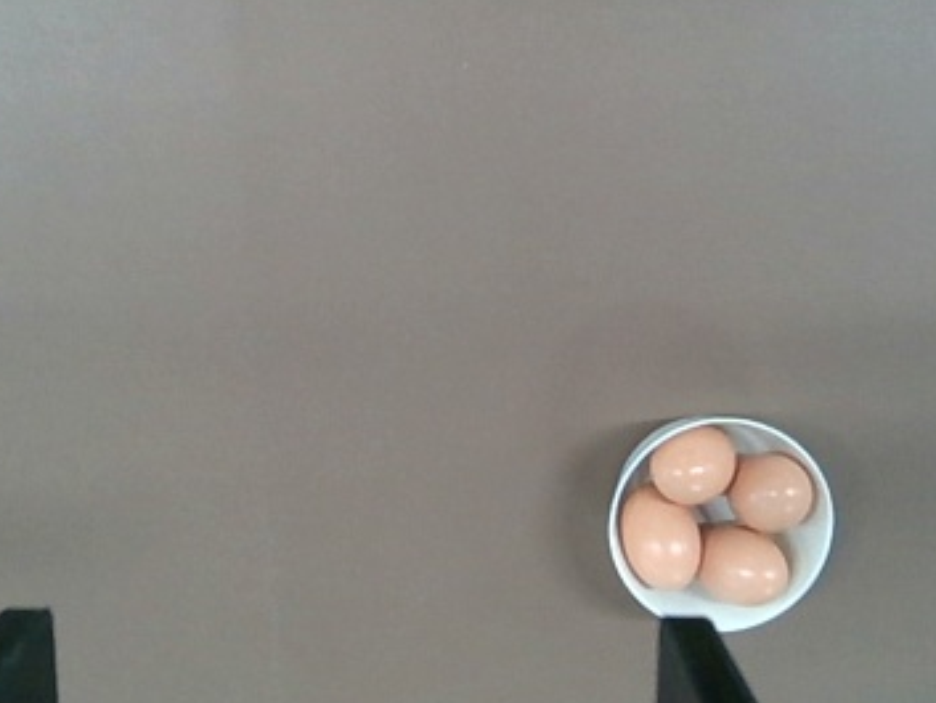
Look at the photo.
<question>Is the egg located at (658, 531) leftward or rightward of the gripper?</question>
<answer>Right, as far as I can tell.</answer>
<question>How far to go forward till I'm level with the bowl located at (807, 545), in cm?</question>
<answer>Around 36.8 centimeters to go.</answer>
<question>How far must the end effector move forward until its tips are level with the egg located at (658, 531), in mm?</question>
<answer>362 millimeters.</answer>
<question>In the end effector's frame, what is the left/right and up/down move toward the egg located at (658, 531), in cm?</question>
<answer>The in-plane displacement from the gripper axis to the egg located at (658, 531) amounts to 13.3 centimeters to the right and 12.4 centimeters down.</answer>
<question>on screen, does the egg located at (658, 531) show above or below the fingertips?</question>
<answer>The egg located at (658, 531) appears above the fingertips in the photo.</answer>
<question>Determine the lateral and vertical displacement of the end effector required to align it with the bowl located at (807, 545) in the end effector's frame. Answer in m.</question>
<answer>The in-plane displacement from the gripper axis to the bowl located at (807, 545) amounts to 0.214 meters to the right and 0.134 meters down.</answer>
